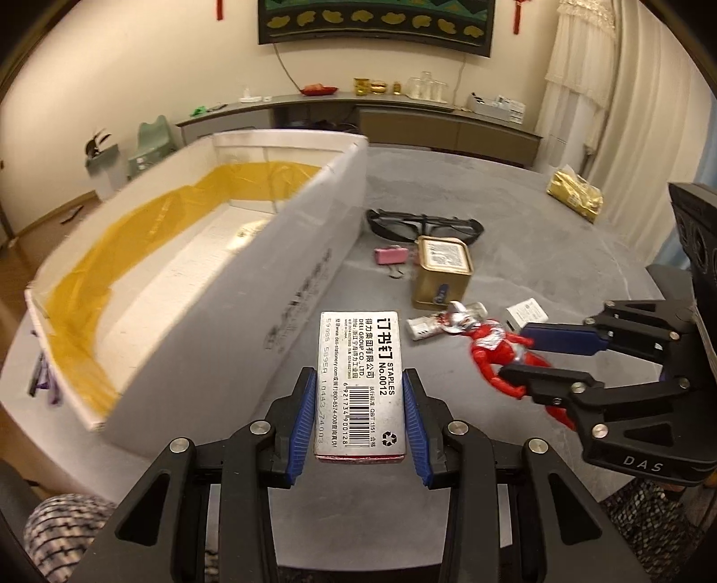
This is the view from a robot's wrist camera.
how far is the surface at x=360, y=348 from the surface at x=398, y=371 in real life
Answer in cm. Approximately 2.0 centimeters
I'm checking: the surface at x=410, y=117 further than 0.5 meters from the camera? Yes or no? Yes
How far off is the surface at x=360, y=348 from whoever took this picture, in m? Approximately 0.123 meters
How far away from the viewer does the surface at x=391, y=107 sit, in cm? Approximately 122.9 centimeters
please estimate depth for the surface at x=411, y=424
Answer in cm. Approximately 9.4 centimeters
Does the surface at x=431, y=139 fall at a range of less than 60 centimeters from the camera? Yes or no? No
